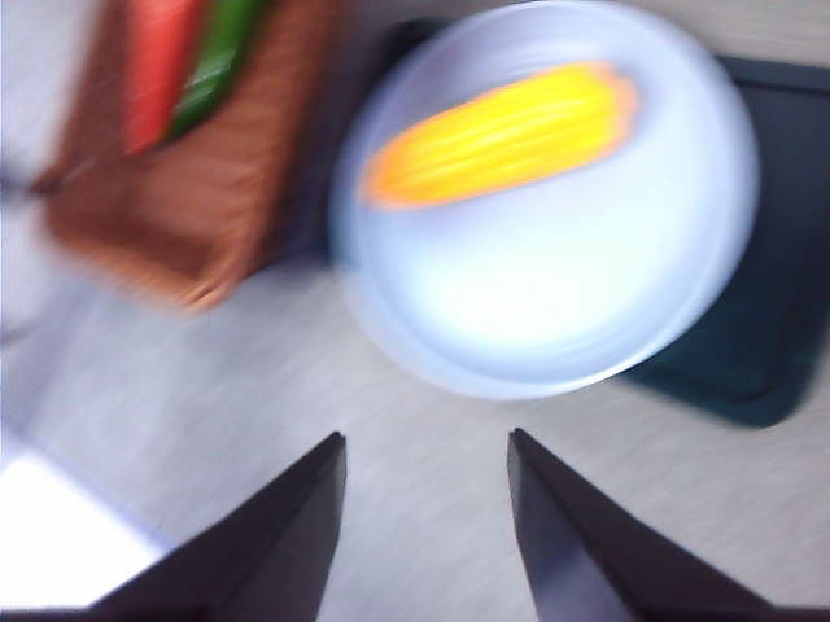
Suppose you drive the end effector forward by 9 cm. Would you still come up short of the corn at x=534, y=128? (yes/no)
yes
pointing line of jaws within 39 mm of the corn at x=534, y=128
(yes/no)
no
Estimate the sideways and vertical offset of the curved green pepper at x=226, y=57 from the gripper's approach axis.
left by 12.9 cm / up by 8.6 cm
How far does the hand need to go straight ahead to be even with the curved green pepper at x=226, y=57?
30.8 cm
